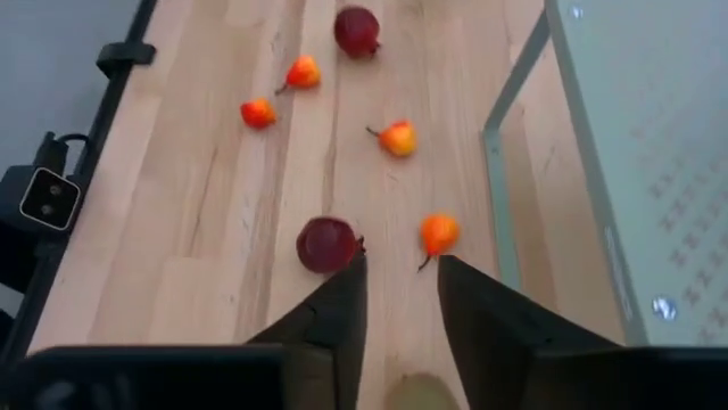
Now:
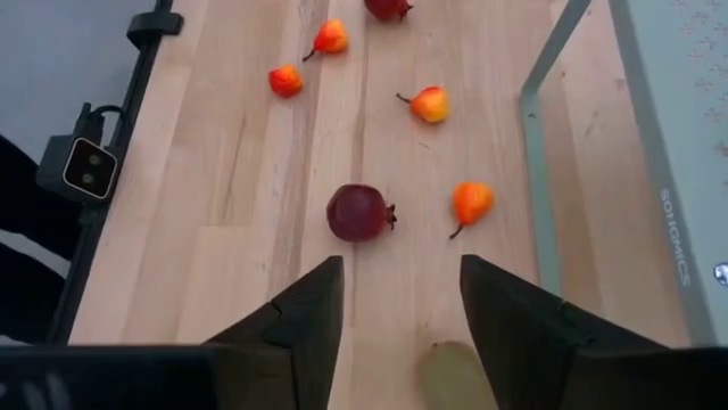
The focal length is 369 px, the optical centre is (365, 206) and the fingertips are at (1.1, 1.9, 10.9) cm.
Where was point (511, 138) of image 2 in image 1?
[475, 171]
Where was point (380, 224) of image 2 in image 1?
[349, 257]
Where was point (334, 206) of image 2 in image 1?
[305, 239]
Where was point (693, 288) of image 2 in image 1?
[634, 320]
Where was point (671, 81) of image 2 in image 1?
[611, 130]
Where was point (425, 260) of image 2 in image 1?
[394, 291]
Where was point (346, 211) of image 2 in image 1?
[316, 244]
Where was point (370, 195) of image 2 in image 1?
[340, 228]
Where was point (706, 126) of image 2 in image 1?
[643, 171]
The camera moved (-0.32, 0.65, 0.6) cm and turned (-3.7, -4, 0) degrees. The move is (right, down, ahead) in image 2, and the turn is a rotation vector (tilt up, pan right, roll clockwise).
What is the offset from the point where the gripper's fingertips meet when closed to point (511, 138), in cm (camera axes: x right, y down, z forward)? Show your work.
Match in image 1: (475, 171)
Lens distortion: small
With the camera's turn undone = (475, 171) rotated by (3.7, 4, 0) degrees = (505, 146)
Shift in y = 146 - 138 = 8 px, too small to triangulate
Depth by eye: about 33.0 cm
Right of the camera = (x - centre x) * depth / focal length = (511 - 365) * 33.0 / 369 = 13.1 cm
Down from the camera = (y - centre y) * depth / focal length = (138 - 206) * 33.0 / 369 = -6.1 cm
Offset = (right, down, depth) - fingertips = (13.1, -6.1, 33.0) - (1.1, 1.9, 10.9) = (12.0, -8.0, 22.1) cm
Would the fingertips close on that exact spot? no
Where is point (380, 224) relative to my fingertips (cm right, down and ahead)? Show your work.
Match in image 1: (349, 257)
Lens distortion: small
With the camera's turn undone = (349, 257) rotated by (3.7, 4, 0) degrees = (375, 233)
Shift in y = 233 - 224 = 9 px, too small to triangulate
Depth by eye: about 28.0 cm
Right of the camera = (x - centre x) * depth / focal length = (380 - 365) * 28.0 / 369 = 1.1 cm
Down from the camera = (y - centre y) * depth / focal length = (224 - 206) * 28.0 / 369 = 1.4 cm
Offset = (right, down, depth) - fingertips = (1.1, 1.4, 28.0) - (1.1, 1.9, 10.9) = (0.0, -0.5, 17.1) cm
Would the fingertips close on that exact spot? no
